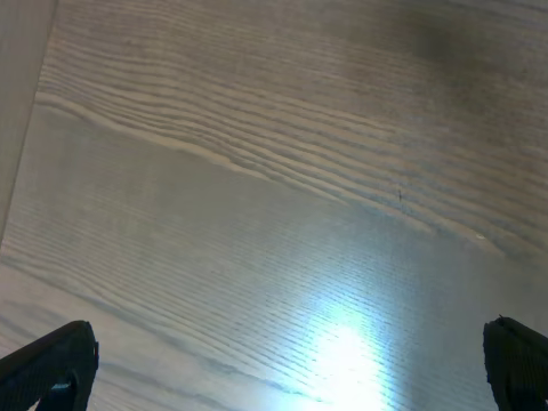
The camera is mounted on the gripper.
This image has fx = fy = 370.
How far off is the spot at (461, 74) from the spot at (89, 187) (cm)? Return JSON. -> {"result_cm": 39.3}
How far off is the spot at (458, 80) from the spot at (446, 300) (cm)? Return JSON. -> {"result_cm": 19.2}
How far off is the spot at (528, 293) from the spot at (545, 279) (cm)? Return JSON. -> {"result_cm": 1.8}
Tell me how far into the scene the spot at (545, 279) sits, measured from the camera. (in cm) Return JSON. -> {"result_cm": 28.8}
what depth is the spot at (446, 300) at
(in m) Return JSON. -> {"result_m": 0.312}
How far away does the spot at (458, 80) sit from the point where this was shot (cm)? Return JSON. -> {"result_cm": 30.6}
